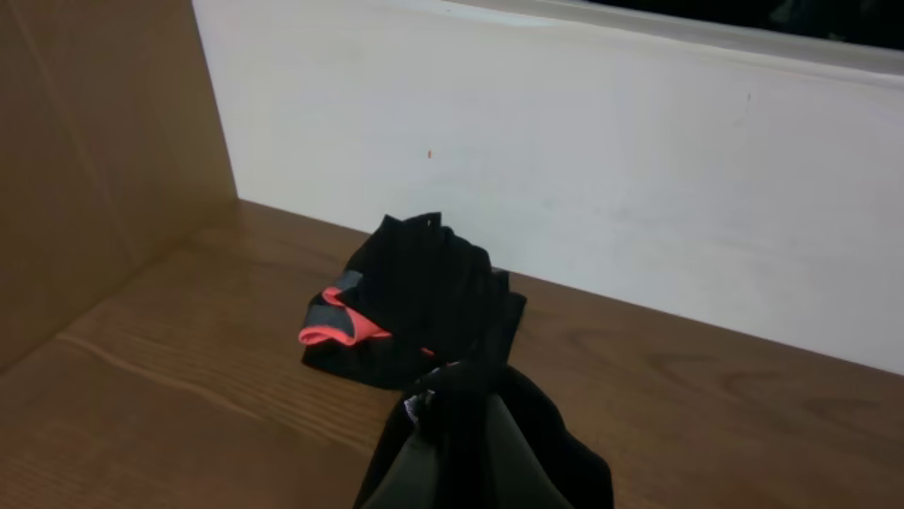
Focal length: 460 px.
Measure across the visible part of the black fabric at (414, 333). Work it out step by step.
Physical size ≈ 20.7 cm
Opposite edges: (389, 388), (461, 238)
Apparent size = √((461 − 389)² + (388 − 238)²) = 166 px
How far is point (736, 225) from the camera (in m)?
0.576
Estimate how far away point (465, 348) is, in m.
0.509
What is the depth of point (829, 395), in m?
0.591
